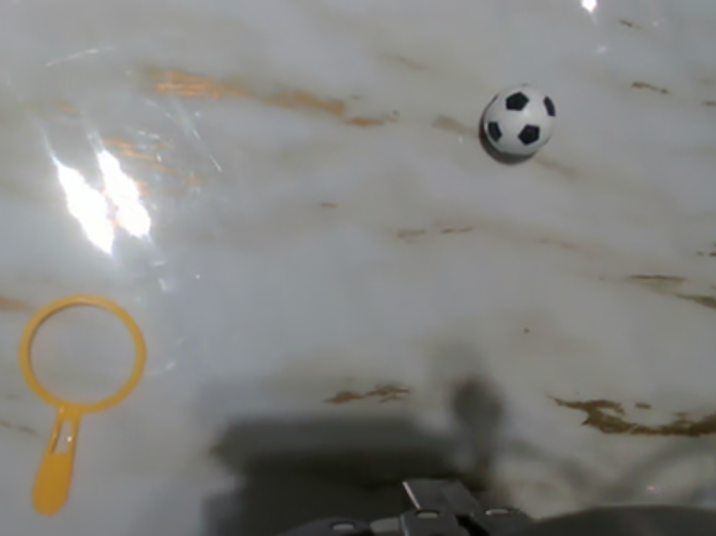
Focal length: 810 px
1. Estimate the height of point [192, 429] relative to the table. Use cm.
approximately 0.0 cm
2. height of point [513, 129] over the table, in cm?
approximately 2.7 cm
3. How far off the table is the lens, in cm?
approximately 41.7 cm
